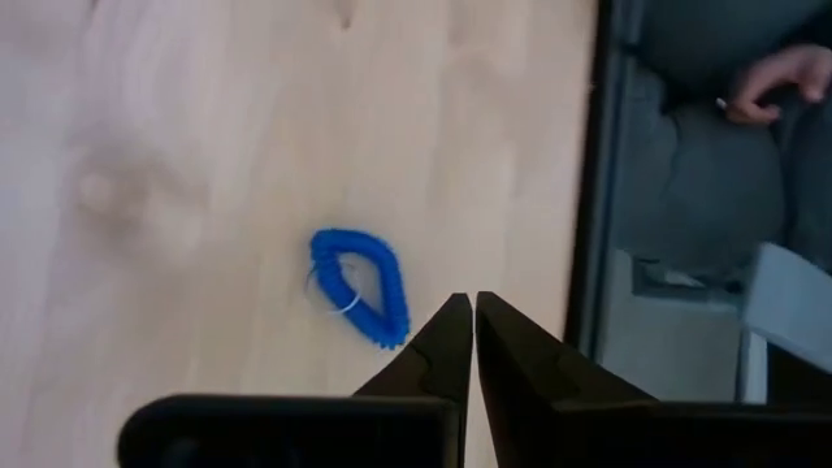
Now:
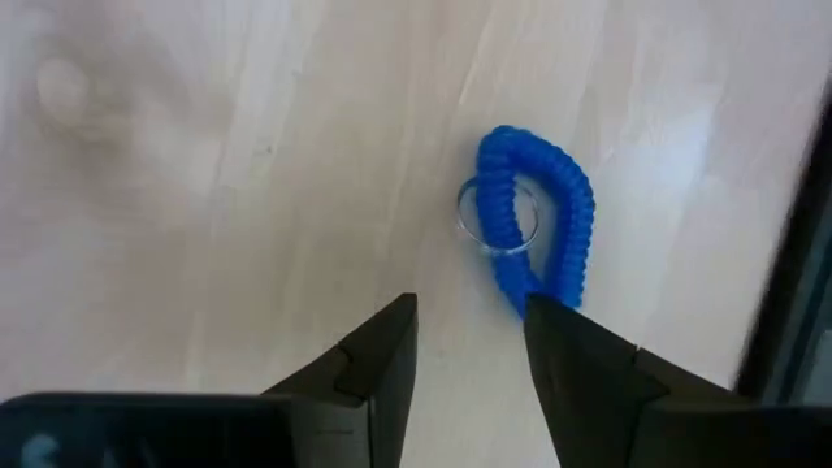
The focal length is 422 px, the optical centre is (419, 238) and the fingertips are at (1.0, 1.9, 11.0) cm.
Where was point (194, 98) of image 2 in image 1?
[184, 187]
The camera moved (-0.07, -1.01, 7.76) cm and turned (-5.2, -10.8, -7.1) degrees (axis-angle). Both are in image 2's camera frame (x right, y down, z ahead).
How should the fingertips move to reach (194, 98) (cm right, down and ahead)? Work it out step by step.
Same point in image 1: (184, 187)
Lens distortion: small
With the camera's turn undone = (184, 187) rotated by (5.2, 10.8, 7.1) degrees = (286, 131)
Parallax in x = 286 - 194 = 92 px
Pixels from centre = 286 - 419 = -133 px
Depth = (focal length · move right - pixels from centre · move ahead) / parallax = (422 · (-0.07) - (-133) · 7.76) / 92 = (-29.54 - (-1032.08)) / 92 = 1002.54 / 92 = 10.9 cm
Right of the camera = (x - centre x) · depth / focal length = (194 - 419) · 10.9 / 422 = -5.8 cm
Down from the camera = (y - centre y) · depth / focal length = (98 - 238) · 10.9 / 422 = -3.6 cm
From the fingertips = (right, down, depth) - fingertips = (-5.8, -3.6, 10.9) - (1.0, 1.9, 11.0) = (-6.8, -5.5, -0.1) cm
Would the fingertips close on that exact spot? no
